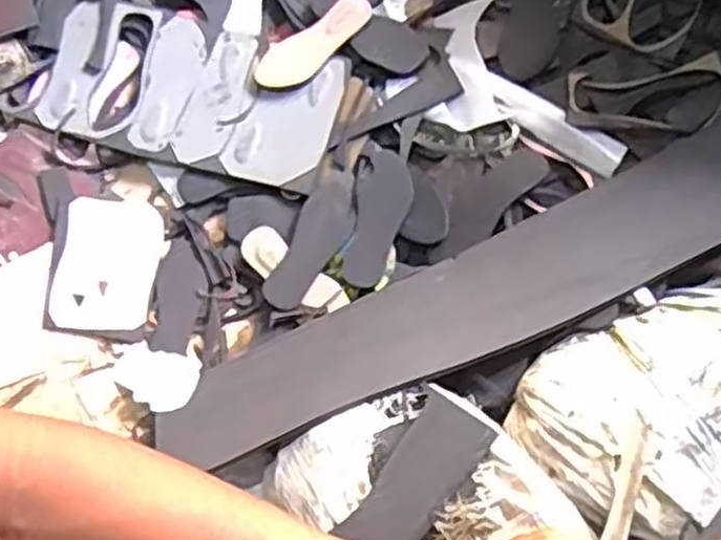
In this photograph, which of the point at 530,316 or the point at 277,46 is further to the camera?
the point at 277,46

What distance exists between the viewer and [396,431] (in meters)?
1.12

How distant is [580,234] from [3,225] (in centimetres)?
97.6

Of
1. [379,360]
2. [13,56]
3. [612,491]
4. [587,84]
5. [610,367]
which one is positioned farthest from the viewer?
[13,56]

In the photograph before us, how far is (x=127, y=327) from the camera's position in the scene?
53.20 inches

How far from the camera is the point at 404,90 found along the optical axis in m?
1.38

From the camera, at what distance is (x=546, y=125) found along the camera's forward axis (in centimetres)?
130.3

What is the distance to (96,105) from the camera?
1454mm

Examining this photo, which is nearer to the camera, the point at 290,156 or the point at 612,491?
the point at 612,491

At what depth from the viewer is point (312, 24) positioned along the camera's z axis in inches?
57.27

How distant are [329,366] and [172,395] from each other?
0.898 ft

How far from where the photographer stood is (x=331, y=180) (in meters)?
1.36

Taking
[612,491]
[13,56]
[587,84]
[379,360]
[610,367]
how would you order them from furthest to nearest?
[13,56]
[587,84]
[379,360]
[610,367]
[612,491]

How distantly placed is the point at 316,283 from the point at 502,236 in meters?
0.32

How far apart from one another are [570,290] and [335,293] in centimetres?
39.3

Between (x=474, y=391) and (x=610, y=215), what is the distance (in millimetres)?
338

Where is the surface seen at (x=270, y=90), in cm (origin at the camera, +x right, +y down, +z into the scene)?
(-15.7, -31.1, 140.3)

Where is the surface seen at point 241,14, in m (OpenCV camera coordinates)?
(-0.213, -0.459, 1.459)

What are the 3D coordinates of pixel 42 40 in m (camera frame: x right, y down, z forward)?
(-0.567, -0.408, 1.443)

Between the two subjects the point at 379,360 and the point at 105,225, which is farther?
the point at 105,225

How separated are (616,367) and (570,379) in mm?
64

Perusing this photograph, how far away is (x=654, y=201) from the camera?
1.19 m

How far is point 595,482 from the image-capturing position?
95.9 centimetres
